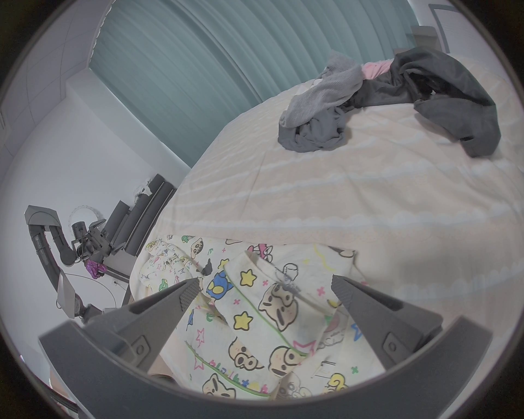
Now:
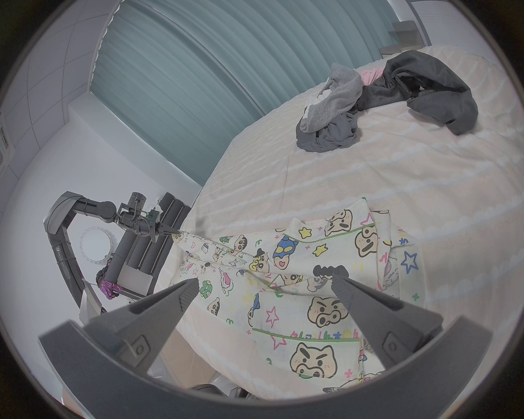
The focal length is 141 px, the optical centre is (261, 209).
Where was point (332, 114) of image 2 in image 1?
[317, 107]
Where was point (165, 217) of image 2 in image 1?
[154, 199]
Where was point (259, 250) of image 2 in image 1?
[209, 260]
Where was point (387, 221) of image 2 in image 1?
[347, 268]
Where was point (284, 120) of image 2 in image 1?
[276, 111]
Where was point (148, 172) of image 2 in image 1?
[139, 152]
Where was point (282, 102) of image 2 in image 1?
[281, 90]
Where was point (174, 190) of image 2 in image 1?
[164, 172]
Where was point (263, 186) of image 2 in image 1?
[233, 185]
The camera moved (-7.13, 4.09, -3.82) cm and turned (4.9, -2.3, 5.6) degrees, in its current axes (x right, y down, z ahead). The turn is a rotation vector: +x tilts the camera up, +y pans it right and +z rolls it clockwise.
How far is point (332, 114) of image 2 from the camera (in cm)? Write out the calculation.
In image 1: (317, 107)
Lens distortion: too large to triangulate
Depth by eye ≈ 27.8 cm
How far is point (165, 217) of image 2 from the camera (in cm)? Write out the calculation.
In image 1: (154, 199)
Lens distortion: too large to triangulate
Depth by eye ≈ 186.5 cm
